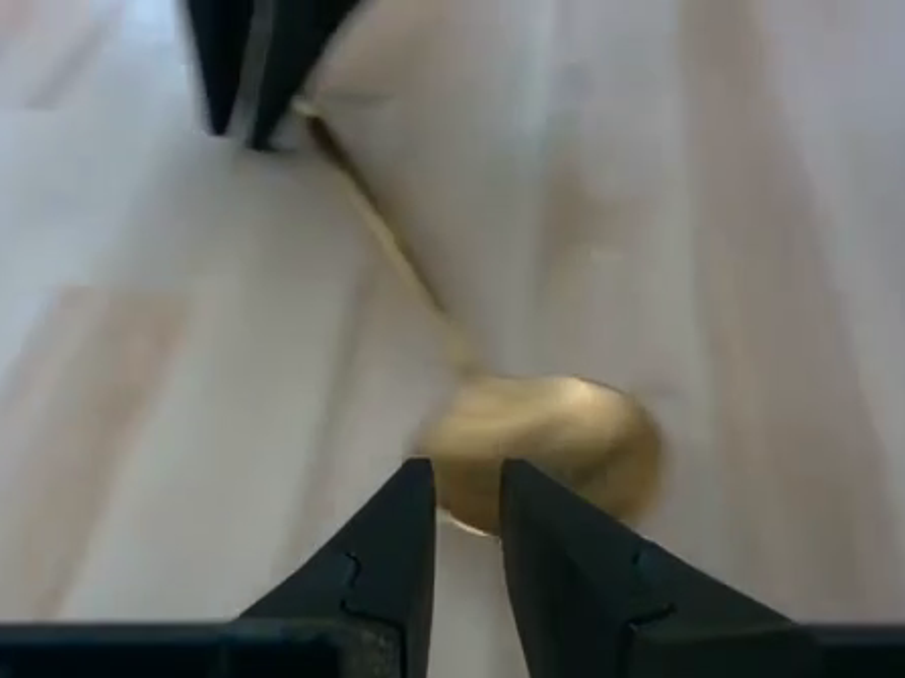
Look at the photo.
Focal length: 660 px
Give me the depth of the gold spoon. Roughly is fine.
5 inches
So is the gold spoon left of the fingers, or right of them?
Right
